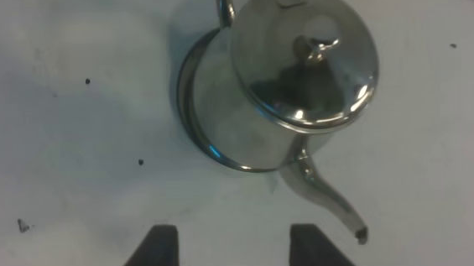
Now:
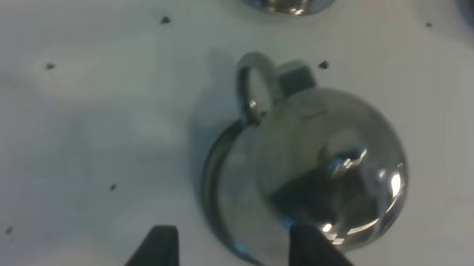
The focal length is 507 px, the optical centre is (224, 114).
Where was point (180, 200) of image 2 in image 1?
[153, 102]
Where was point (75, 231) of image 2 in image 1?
[45, 121]
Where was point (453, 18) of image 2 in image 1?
out of view
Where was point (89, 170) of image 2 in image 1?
[62, 65]
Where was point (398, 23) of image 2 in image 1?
out of view
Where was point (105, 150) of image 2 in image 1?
[79, 47]
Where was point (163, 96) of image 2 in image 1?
[141, 0]
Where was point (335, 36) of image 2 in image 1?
out of view
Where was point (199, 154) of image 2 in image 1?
[174, 61]
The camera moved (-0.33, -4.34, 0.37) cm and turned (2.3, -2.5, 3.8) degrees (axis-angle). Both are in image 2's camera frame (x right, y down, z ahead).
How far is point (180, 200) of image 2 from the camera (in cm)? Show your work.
Match in image 1: (153, 102)
Lens distortion: small
Without the rotation = (153, 102) rotated by (-2.3, 2.5, -3.8) degrees = (175, 126)
Disparity in y = 126 − 200 = -74 px
Pixels from centre = 126 − 114 = 12 px
Depth = (focal length × move down − pixels from centre × move ahead) ÷ disparity = (507 × (-4.34) − 12 × 0.37) ÷ (-74) = (-2200.38 − 4.44) ÷ (-74) = -2204.82 ÷ (-74) = 29.8 cm
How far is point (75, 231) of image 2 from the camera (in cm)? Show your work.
Match in image 1: (45, 121)
Lens distortion: small
Without the rotation = (45, 121) rotated by (-2.3, 2.5, -3.8) degrees = (71, 152)
Disparity in y = 152 − 231 = -79 px
Pixels from centre = 152 − 114 = 38 px
Depth = (focal length × move down − pixels from centre × move ahead) ÷ disparity = (507 × (-4.34) − 38 × 0.37) ÷ (-79) = (-2200.38 − 14.06) ÷ (-79) = -2214.44 ÷ (-79) = 28.0 cm
